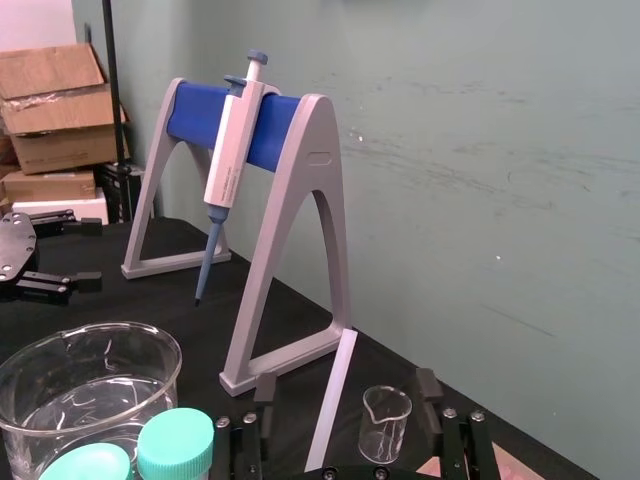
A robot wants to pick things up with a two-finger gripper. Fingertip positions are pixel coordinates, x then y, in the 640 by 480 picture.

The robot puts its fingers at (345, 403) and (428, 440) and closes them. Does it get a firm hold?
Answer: Yes

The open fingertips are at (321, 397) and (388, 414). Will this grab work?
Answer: No

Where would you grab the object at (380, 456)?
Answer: [[346, 418], [418, 439]]

